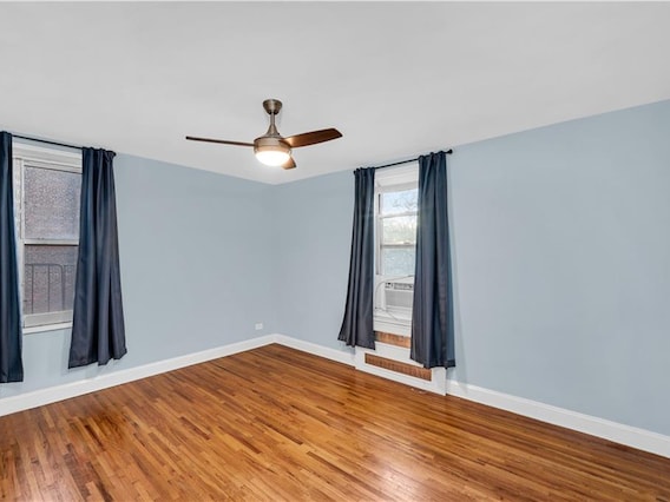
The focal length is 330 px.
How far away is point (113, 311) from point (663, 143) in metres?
5.29

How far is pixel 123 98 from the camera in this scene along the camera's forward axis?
2.44 m

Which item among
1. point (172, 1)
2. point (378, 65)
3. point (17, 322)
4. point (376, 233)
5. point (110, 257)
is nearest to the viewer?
point (172, 1)

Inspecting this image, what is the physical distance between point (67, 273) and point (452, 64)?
4.14 metres

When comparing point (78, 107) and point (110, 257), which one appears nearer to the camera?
point (78, 107)

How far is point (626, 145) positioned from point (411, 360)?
9.20ft

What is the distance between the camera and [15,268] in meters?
2.96

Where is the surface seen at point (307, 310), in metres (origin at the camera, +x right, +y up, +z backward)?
(-0.45, -0.93, -5.13)

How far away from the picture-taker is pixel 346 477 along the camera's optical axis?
7.44ft

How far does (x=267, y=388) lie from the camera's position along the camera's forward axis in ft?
12.1

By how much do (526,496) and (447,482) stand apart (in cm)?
47

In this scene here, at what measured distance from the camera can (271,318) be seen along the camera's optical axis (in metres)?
5.49

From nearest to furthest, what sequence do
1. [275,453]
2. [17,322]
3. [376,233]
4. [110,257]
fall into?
[275,453], [17,322], [110,257], [376,233]

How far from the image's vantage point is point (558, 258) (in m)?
3.08

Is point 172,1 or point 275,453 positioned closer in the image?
point 172,1

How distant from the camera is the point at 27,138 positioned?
310 cm

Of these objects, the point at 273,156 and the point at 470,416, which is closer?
the point at 273,156

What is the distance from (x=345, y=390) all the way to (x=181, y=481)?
191cm

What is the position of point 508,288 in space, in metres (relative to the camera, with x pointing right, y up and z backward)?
(1.70, -0.37, -3.34)

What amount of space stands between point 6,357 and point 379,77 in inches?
158

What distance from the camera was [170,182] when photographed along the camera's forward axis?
4.22m

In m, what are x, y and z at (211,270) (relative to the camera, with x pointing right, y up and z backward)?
(-1.80, -0.28, -4.68)

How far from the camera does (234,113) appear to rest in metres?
2.72
